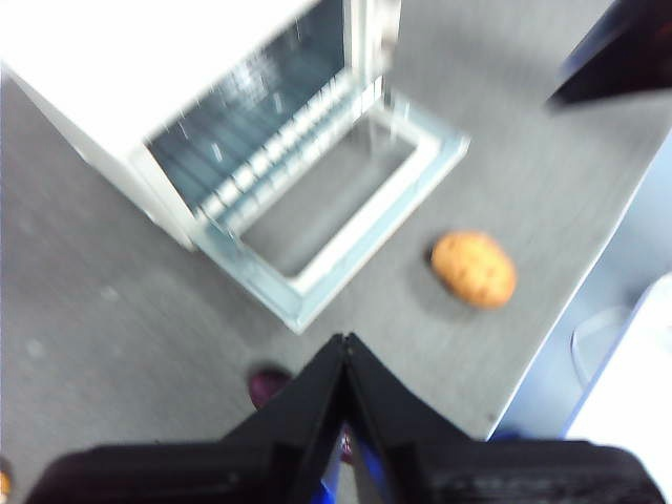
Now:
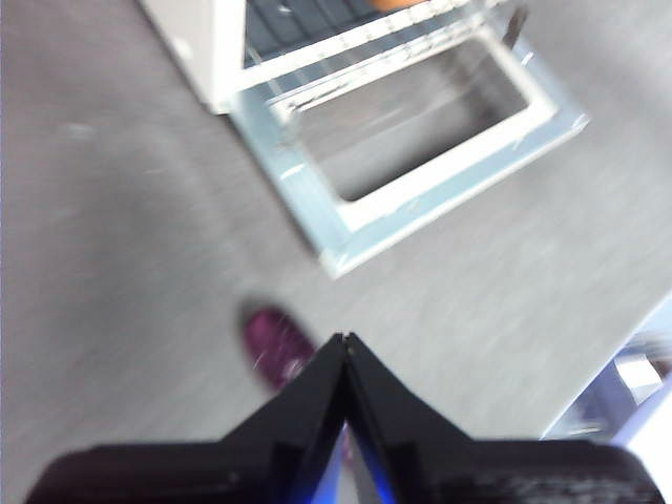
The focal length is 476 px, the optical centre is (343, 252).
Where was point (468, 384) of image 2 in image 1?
[434, 378]
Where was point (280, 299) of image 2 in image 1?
[274, 360]
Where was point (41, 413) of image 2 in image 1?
hidden
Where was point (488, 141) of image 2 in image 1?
[390, 190]
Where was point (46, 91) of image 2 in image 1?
[83, 274]
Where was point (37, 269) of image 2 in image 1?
[110, 395]
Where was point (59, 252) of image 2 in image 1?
[120, 379]
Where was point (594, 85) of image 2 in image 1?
[482, 98]
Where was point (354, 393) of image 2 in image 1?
on the gripper
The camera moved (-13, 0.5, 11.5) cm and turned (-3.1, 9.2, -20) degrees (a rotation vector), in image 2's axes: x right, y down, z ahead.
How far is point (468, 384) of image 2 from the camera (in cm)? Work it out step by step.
Same point in image 1: (434, 378)
Lens distortion: small
Corrected for the turn = (434, 378) rotated by (3.1, -9.2, 20) degrees = (315, 360)
Disparity in x = 315 - 468 = -153 px
Pixels from centre = 315 - 343 = -28 px
Depth = (focal length * move right - pixels from centre * move ahead) / disparity = (476 * (-13) - (-28) * 11.5) / (-153) = (-6188 - (-322)) / (-153) = -5866 / (-153) = 38.3 cm
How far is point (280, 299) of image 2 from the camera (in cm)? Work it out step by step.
Same point in image 1: (274, 360)
Lens distortion: small
Corrected for the turn = (274, 360) rotated by (3.1, -9.2, 20) degrees = (166, 293)
Disparity in x = 166 - 280 = -114 px
Pixels from centre = 166 - 343 = -177 px
Depth = (focal length * move right - pixels from centre * move ahead) / disparity = (476 * (-13) - (-177) * 11.5) / (-114) = (-6188 - (-2035.5)) / (-114) = -4152.5 / (-114) = 36.4 cm
